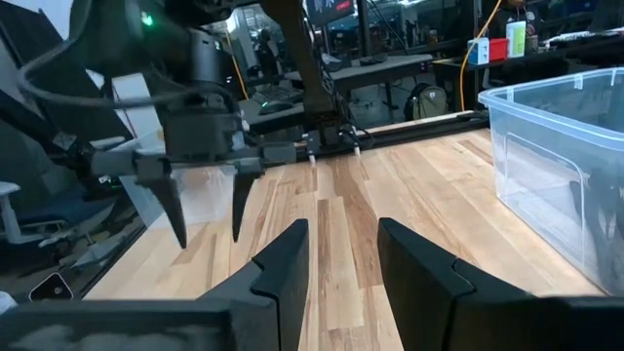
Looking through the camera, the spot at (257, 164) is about 31 centimetres away.
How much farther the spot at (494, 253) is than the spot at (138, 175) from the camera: 7 centimetres.
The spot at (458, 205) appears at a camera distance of 45 centimetres.
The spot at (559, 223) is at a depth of 32 centimetres.
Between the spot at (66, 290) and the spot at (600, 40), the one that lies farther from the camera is the spot at (600, 40).
